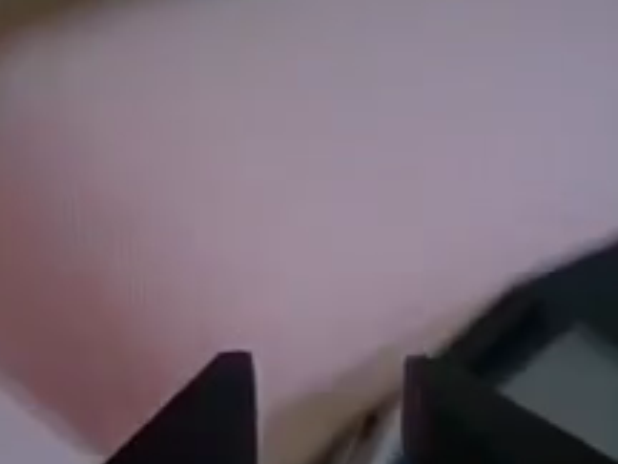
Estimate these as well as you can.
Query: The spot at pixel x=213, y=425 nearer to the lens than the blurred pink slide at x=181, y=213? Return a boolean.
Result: true
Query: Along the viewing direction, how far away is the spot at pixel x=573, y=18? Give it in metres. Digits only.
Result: 0.155
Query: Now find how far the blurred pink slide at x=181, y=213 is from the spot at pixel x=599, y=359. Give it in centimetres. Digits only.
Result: 11.7
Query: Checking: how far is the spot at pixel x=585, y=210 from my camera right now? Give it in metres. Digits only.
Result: 0.179
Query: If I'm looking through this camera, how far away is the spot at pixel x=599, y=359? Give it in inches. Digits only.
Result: 9.1
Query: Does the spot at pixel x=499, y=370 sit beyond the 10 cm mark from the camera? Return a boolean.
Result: true
